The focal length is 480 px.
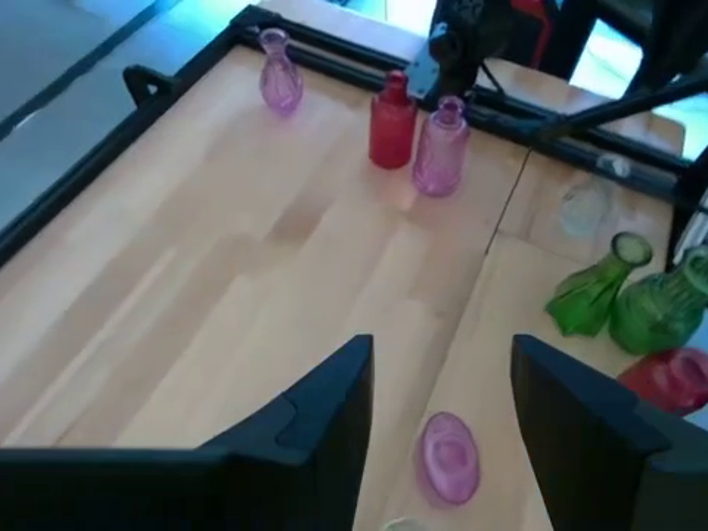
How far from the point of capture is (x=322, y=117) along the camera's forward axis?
709 millimetres

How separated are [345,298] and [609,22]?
28.50 inches

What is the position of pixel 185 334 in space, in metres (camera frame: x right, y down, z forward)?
(-0.181, 0.074, 0.531)

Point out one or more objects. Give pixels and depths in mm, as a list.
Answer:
- pink vase (450, 456): 347 mm

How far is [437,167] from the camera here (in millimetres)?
604

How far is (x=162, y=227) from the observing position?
60.3 cm

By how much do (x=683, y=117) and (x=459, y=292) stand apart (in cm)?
51.2

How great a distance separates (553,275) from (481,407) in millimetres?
179

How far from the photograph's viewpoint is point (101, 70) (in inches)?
80.47

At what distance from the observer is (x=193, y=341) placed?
0.527 meters

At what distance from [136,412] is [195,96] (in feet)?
1.513

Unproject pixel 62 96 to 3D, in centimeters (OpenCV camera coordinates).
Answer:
(-113.2, -66.0, 196.2)

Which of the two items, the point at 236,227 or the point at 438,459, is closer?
the point at 438,459

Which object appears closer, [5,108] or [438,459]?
[438,459]

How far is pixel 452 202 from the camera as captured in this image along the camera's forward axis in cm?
62.9

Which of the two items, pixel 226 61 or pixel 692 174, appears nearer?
pixel 692 174

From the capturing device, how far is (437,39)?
612mm

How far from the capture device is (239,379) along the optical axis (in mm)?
504
